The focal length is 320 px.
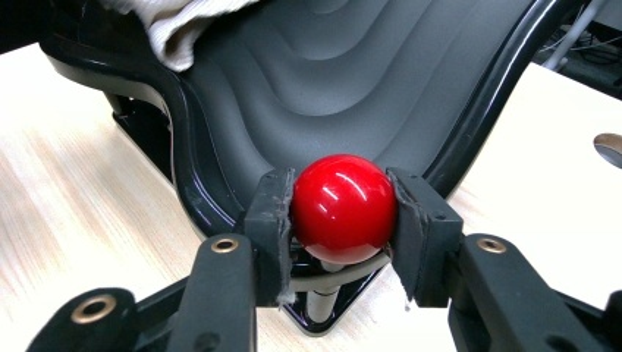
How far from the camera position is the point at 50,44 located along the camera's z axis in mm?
180

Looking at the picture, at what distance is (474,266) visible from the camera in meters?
0.062

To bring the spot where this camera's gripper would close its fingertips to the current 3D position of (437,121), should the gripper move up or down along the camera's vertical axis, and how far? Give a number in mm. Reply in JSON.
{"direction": "up", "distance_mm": 29}

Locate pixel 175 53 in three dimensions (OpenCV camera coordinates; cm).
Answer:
(-8.2, -7.4, 19.1)

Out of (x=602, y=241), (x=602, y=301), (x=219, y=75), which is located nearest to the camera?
(x=219, y=75)

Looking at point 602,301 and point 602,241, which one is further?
point 602,241

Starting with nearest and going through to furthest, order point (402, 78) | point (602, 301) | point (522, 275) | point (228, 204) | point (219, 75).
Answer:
point (522, 275), point (228, 204), point (402, 78), point (219, 75), point (602, 301)

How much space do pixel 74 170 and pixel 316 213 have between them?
273 mm

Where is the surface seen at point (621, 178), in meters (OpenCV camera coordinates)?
(0.278, 0.002, 0.284)

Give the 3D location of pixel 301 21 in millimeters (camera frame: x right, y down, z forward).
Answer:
(-5, -89, 183)

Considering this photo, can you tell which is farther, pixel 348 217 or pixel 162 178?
pixel 162 178

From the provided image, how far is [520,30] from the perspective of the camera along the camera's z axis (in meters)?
0.121

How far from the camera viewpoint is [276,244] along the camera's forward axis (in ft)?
0.238

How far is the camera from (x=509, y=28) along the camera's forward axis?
126 mm

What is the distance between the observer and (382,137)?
14.3 cm

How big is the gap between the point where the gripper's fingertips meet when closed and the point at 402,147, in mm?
41

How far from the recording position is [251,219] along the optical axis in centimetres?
7.3

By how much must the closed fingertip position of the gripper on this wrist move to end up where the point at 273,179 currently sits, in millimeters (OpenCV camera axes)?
(-20, -5, -19)

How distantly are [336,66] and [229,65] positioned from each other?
6.7 centimetres

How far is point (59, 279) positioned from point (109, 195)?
0.068m

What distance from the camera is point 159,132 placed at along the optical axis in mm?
286

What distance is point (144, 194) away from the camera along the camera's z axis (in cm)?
25.6

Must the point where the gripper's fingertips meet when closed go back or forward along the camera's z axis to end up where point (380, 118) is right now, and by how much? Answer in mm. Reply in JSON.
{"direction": "forward", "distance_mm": 35}

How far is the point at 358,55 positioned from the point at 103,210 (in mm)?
222

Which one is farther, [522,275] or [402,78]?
[402,78]

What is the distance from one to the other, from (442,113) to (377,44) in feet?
0.176

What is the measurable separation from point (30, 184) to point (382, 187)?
0.992 feet
